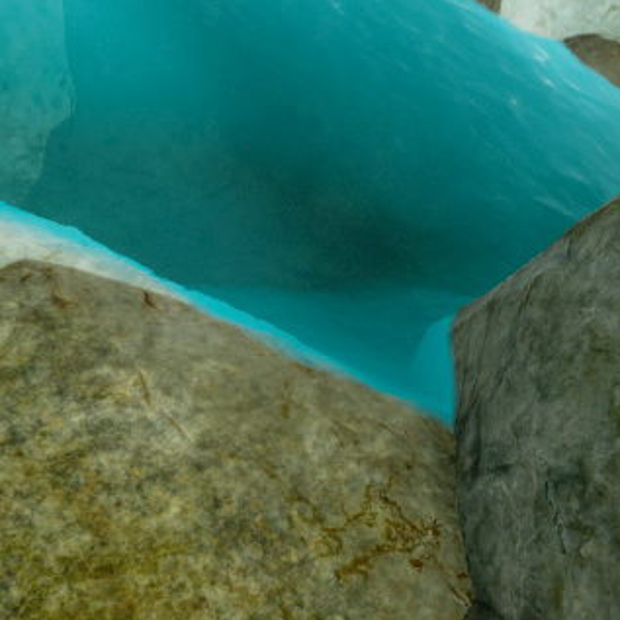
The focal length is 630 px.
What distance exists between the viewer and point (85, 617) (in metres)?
4.74

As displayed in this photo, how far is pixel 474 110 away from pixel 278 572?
14700 mm

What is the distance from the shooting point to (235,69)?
628 inches

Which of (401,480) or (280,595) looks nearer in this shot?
(280,595)

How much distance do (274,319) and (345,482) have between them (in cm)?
583

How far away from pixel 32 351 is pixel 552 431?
15.7ft

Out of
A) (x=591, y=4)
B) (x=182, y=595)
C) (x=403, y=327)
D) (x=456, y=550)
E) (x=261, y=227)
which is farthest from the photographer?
(x=591, y=4)

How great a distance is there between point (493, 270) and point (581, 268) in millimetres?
9728

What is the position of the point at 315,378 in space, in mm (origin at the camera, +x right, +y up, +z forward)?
(86, -762, 7004)

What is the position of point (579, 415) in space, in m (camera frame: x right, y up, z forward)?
(2.31, -0.90, 5.21)

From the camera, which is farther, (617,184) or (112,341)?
(617,184)

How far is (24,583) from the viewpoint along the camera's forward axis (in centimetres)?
475

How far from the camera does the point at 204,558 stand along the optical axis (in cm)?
527

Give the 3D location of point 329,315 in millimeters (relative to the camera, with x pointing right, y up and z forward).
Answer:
(423, -111, 12379)

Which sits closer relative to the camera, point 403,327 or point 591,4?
point 403,327

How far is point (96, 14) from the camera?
14.9m

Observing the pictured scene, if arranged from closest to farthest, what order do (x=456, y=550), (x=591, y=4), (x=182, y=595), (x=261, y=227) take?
(x=182, y=595)
(x=456, y=550)
(x=261, y=227)
(x=591, y=4)

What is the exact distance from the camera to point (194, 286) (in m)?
12.9

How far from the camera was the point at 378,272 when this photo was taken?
613 inches

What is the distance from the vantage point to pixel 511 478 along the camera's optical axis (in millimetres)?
5690

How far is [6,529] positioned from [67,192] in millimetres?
11044

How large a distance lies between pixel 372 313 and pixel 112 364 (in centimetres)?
713

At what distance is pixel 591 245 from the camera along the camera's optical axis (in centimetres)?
585
